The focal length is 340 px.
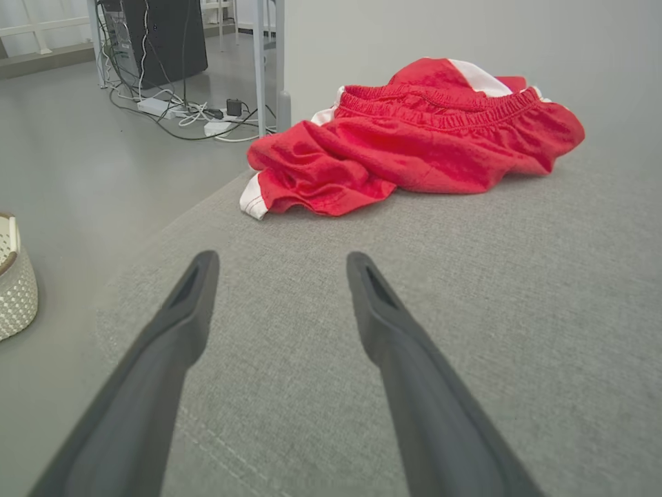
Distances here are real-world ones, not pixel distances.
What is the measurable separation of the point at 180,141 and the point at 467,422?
130.4 cm

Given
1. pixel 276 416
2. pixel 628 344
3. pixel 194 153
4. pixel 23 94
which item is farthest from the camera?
pixel 23 94

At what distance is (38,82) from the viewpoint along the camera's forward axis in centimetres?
169.1

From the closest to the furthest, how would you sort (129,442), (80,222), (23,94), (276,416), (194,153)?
1. (129,442)
2. (276,416)
3. (80,222)
4. (194,153)
5. (23,94)

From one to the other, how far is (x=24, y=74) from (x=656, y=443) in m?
2.81

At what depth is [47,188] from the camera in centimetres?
92.4

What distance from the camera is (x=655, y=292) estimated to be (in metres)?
0.22

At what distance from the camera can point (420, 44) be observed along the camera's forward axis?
0.70 meters

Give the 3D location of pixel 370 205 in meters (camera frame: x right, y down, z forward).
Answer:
(0.032, -0.035, 0.280)

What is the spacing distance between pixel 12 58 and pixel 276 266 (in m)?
2.67

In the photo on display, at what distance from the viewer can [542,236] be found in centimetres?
25.4

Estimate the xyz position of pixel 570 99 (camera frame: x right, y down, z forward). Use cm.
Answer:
(43.3, -27.1, 63.8)

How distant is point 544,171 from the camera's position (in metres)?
0.31

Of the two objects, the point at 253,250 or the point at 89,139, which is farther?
the point at 89,139

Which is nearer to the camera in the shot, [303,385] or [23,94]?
[303,385]

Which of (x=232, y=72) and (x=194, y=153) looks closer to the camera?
(x=194, y=153)

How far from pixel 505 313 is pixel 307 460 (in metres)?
0.13

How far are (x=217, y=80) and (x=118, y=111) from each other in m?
0.52

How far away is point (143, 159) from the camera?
1.06 metres

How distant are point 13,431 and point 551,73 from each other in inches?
40.94

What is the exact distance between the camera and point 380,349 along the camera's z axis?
8.2 cm

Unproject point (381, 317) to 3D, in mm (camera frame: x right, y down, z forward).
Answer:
(12, 16, 83)

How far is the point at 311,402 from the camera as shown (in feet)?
0.56
